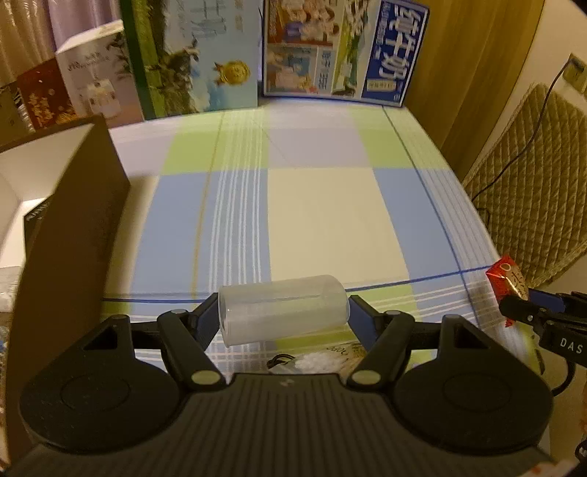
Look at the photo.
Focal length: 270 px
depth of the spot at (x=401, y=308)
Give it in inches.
9.7 inches
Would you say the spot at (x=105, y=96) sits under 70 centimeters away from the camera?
yes
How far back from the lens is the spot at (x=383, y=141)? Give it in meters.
0.398 meters
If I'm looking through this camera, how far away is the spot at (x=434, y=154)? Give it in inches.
15.5 inches
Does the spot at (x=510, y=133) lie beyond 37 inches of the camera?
no
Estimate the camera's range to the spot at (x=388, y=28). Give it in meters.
0.335 meters
